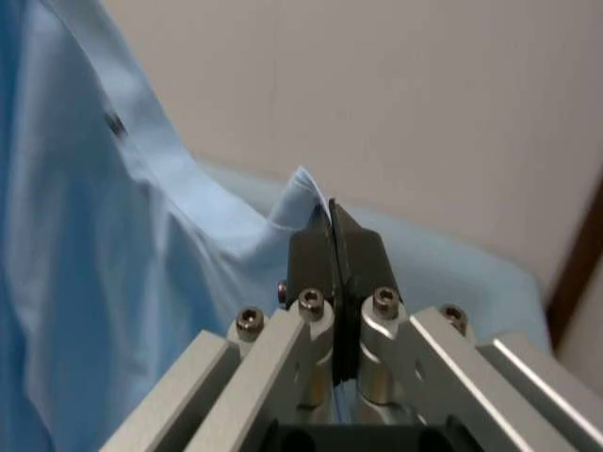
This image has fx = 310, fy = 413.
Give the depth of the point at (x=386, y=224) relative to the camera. About 72.2 cm.
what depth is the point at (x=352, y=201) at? About 75.0 cm.
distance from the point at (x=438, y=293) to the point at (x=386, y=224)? About 16.2 cm.
